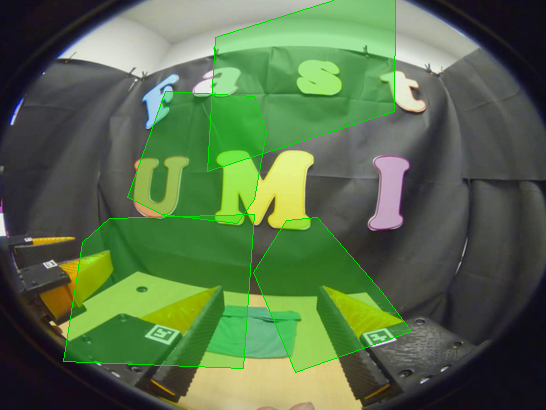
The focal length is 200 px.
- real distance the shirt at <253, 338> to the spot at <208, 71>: 131.5cm
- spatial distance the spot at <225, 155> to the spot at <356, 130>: 53.0cm
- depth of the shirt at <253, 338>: 43.4cm
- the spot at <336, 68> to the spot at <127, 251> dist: 149.0cm
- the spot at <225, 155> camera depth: 68.5cm
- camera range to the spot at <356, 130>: 66.2cm
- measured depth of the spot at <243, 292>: 72.1cm
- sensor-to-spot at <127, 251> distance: 73.0cm
